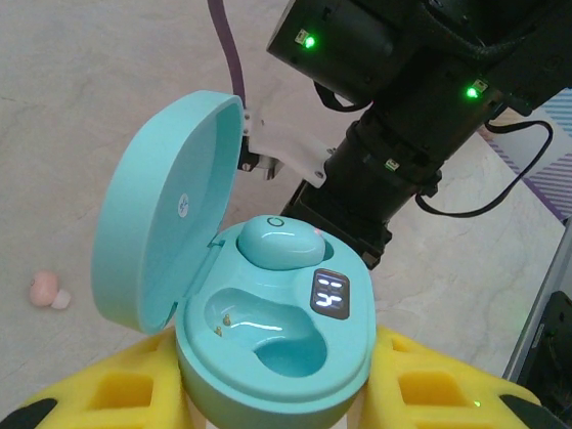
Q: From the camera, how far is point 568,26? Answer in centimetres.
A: The picture puts point 568,26 at a depth of 15.3 cm.
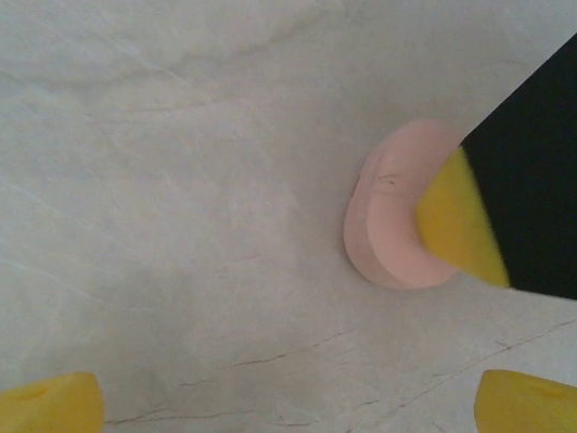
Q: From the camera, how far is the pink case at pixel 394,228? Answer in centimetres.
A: The picture puts the pink case at pixel 394,228 at a depth of 13.6 cm.
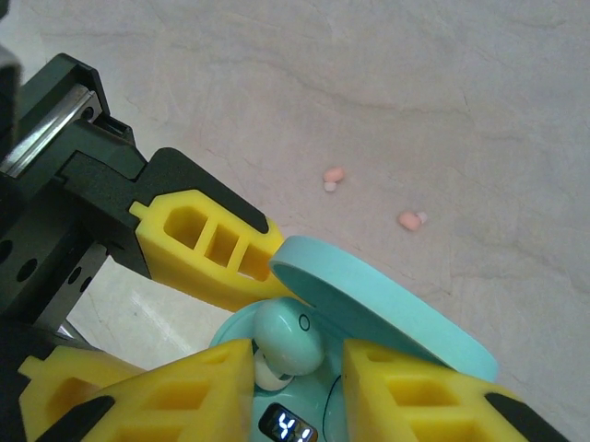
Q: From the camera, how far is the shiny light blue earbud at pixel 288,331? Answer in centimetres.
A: The picture puts the shiny light blue earbud at pixel 288,331 at a depth of 9.0 cm.
